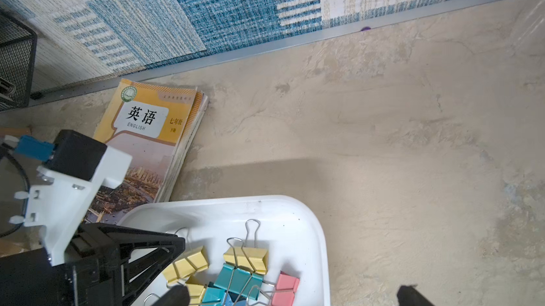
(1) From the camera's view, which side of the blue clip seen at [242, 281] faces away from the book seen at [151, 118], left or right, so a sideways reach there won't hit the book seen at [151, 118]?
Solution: right
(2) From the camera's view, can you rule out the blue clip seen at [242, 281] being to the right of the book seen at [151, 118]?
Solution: no
